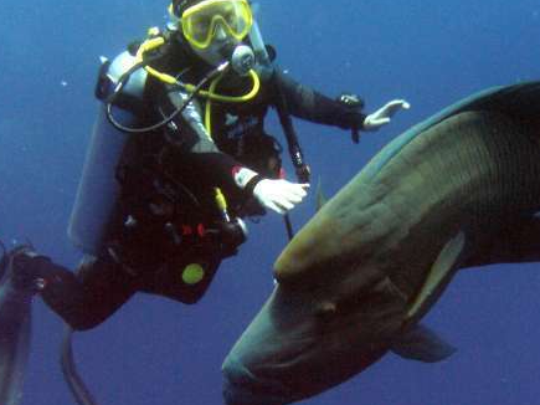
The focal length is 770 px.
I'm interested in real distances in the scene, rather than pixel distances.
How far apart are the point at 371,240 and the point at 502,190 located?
661mm

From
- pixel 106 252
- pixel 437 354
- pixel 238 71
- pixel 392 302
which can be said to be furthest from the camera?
pixel 106 252

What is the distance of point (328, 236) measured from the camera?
8.10ft

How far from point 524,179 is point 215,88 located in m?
2.26

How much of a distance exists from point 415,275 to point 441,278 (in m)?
0.11

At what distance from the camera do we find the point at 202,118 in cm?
460

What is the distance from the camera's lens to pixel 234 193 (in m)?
4.09

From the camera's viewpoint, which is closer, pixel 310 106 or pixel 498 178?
pixel 498 178

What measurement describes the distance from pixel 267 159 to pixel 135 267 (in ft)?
4.25

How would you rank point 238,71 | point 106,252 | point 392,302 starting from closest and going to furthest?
1. point 392,302
2. point 238,71
3. point 106,252

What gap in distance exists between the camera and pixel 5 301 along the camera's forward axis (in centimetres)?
652

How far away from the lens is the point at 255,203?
4687mm

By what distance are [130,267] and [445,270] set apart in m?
3.28

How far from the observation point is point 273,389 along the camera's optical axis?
2772mm

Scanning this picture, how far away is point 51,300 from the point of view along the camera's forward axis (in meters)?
6.11

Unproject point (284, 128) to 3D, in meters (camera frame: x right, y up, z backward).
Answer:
(0.10, 0.47, -4.89)

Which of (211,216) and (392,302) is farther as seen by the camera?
(211,216)

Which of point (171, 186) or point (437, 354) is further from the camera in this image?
point (171, 186)

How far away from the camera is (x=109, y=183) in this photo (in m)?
5.38

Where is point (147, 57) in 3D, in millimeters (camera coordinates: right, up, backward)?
(-745, 879, -4729)

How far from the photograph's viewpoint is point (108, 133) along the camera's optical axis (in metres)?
5.28

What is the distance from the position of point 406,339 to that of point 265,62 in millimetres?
2294

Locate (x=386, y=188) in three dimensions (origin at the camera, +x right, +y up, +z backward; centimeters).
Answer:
(38, 5, -252)
